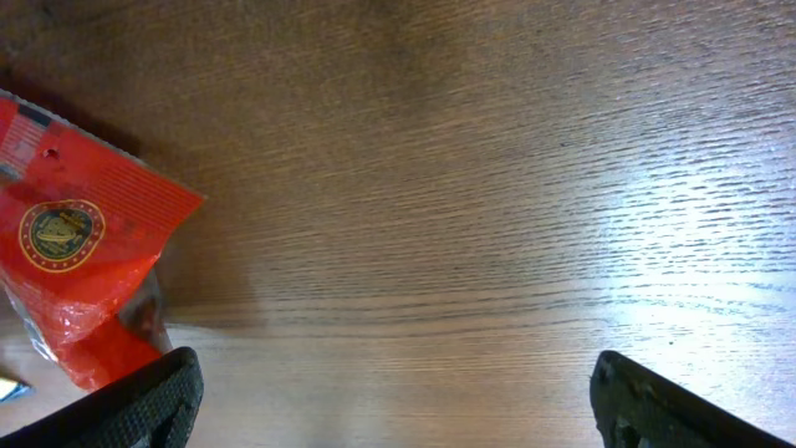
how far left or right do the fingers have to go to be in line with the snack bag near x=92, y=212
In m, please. left by 0.115 m
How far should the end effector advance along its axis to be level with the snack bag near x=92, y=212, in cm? 6.7 cm
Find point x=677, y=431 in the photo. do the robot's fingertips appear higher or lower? higher
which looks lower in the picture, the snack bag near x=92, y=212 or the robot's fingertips the robot's fingertips
